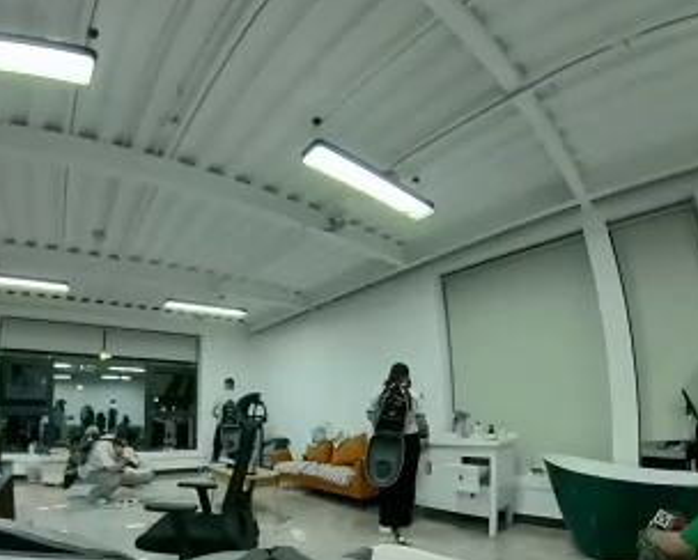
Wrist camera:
Q: How far from the camera would you say the surface at 524,506 is? No need to be exact.
A: It's 2.6 m away.
Q: How far from the camera would you say the surface at 157,214 is? No need to be exact.
A: It's 3.0 m away.
Q: How far from the camera would you say the surface at 251,315 is? No need to be exact.
A: It's 5.7 m away.
Q: How far from the camera would you say the surface at 278,70 is? No need to be exact.
A: It's 2.0 m away.
Q: How far from the camera would you say the surface at 56,512 is? No need to be exact.
A: It's 2.1 m away.
Q: How far from the camera would you say the surface at 251,290 is? No need to be exact.
A: It's 4.8 m away.
Q: What's the distance to the surface at 379,551 from the camera position? No need to be exact.
A: The camera is 0.9 m from the surface at 379,551.
